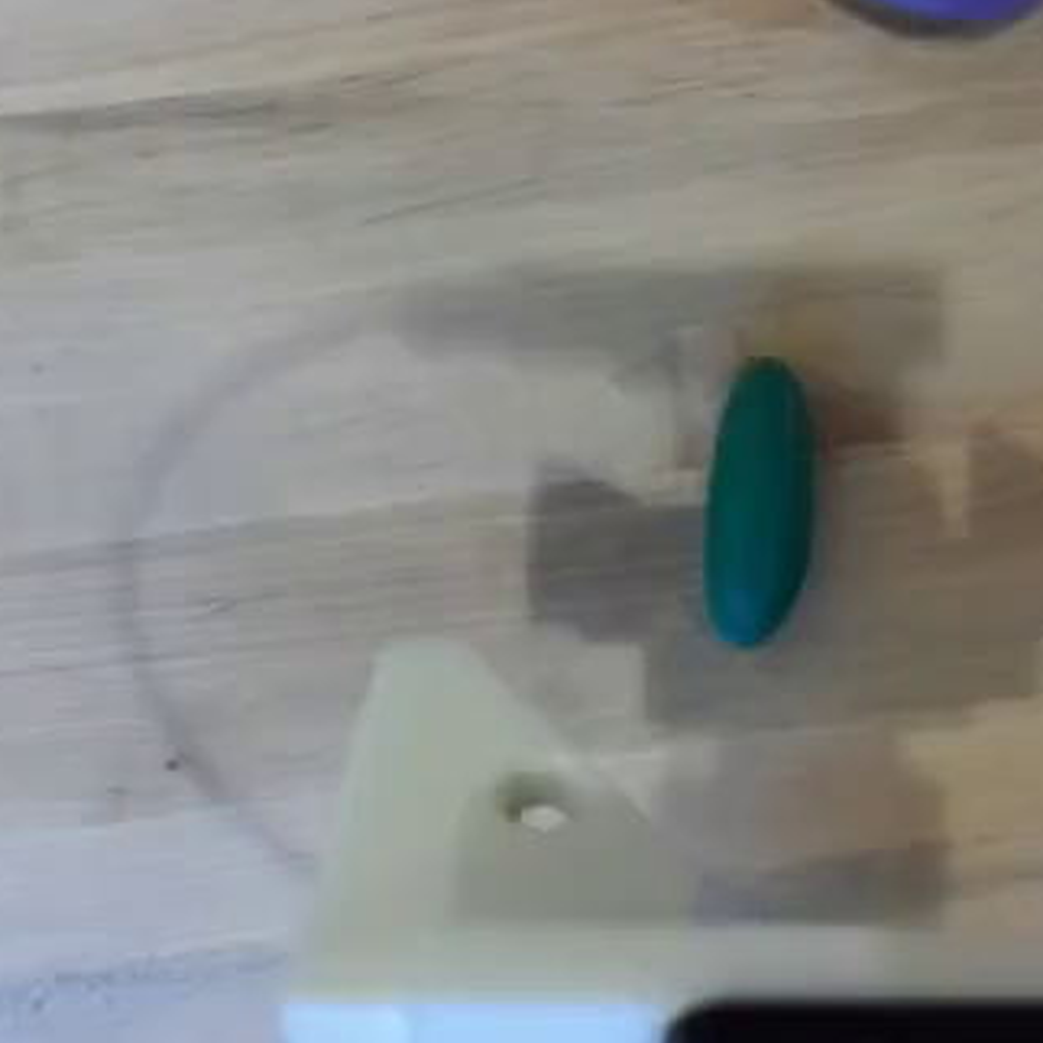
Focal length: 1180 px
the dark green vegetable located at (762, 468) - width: 1.2 in
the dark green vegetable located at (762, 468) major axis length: 3.5 in
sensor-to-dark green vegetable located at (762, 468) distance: 14.2 in
